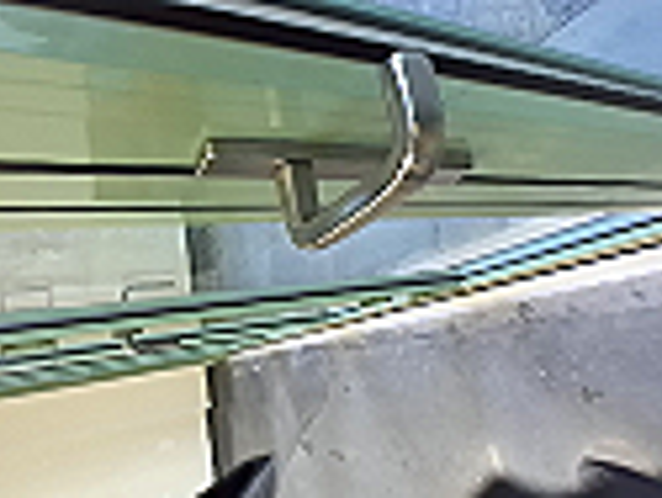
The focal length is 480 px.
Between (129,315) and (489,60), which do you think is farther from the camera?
(129,315)

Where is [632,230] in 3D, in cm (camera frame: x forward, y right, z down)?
(105.2, 69.1, -4.2)

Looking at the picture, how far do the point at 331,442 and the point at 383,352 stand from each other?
0.859 meters

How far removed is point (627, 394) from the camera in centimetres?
115.1

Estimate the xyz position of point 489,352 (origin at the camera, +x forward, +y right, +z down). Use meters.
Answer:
(1.567, 0.530, 0.346)

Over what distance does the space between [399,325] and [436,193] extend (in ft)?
5.477

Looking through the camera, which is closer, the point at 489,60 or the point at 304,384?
the point at 489,60

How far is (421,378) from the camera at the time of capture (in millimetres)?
1920

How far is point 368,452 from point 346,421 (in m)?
0.225

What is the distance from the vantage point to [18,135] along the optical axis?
230 millimetres

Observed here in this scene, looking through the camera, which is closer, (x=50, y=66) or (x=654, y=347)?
(x=50, y=66)

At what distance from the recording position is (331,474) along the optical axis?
2.729 meters

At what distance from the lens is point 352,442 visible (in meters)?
2.479

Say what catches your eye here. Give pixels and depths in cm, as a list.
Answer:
- handle [410, 140]: 16.9 cm

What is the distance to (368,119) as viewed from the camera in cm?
27.1

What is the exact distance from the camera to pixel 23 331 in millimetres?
990

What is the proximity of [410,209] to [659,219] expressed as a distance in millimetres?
795

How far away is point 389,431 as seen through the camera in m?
2.154
